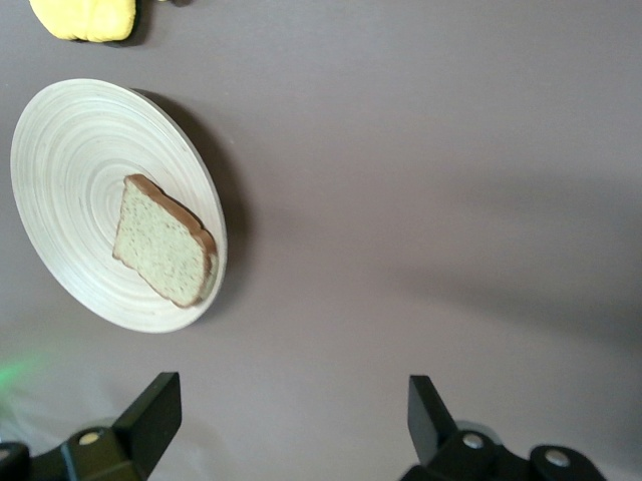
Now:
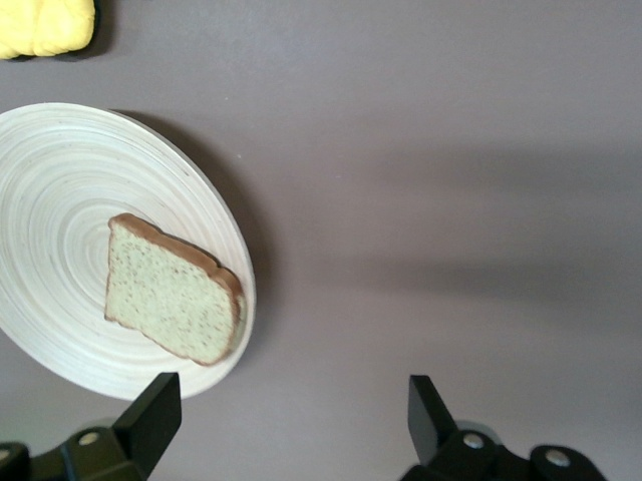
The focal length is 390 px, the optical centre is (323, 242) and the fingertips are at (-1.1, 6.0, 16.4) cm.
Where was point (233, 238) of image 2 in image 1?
[213, 207]
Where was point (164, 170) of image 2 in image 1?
[169, 144]
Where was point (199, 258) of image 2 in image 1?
[186, 218]
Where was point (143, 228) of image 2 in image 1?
[149, 188]
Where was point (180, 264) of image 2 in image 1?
[171, 221]
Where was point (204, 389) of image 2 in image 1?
[178, 328]
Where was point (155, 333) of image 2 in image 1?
[147, 274]
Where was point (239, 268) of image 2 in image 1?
[215, 231]
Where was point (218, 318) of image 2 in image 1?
[193, 269]
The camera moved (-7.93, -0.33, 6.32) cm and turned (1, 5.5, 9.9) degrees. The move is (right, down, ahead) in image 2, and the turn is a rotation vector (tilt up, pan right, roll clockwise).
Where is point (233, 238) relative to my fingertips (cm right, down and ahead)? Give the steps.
Match in image 1: (213, 207)
Lens distortion: small
Without the rotation = (213, 207) rotated by (-1, -5.5, -9.9) degrees = (168, 236)
Shift in x = 168 − 233 = -65 px
Pixels from centre = 168 − 323 = -155 px
Depth = (focal length × move right − pixels from centre × move ahead) ÷ shift = (390 × (-7.93) − (-155) × 6.32) ÷ (-65) = (-3092.7 − (-979.6)) ÷ (-65) = -2113.1 ÷ (-65) = 32.5 cm
Right of the camera = (x − centre x) × depth ÷ focal length = (233 − 323) × 32.5 ÷ 390 = -7.5 cm
Down from the camera = (y − centre y) × depth ÷ focal length = (238 − 242) × 32.5 ÷ 390 = -0.3 cm
Offset = (right, down, depth) − fingertips = (-7.5, -0.3, 32.5) − (-1.1, 6.0, 16.4) = (-6.4, -6.3, 16.1) cm
Between the fingers? no
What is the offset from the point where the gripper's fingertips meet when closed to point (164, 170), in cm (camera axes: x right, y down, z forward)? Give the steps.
Match in image 1: (169, 144)
Lens distortion: small
Without the rotation = (169, 144) rotated by (-1, -5.5, -9.9) degrees = (110, 179)
Shift in x = 110 − 164 = -54 px
Pixels from centre = 110 − 323 = -213 px
Depth = (focal length × move right − pixels from centre × move ahead) ÷ shift = (390 × (-7.93) − (-213) × 6.32) ÷ (-54) = (-3092.7 − (-1346.16)) ÷ (-54) = -1746.54 ÷ (-54) = 32.3 cm
Right of the camera ≈ -13.3 cm
Down from the camera ≈ -5.9 cm
Offset = (right, down, depth) − fingertips = (-13.3, -5.9, 32.3) − (-1.1, 6.0, 16.4) = (-12.2, -11.9, 15.9) cm
Between the fingers? no
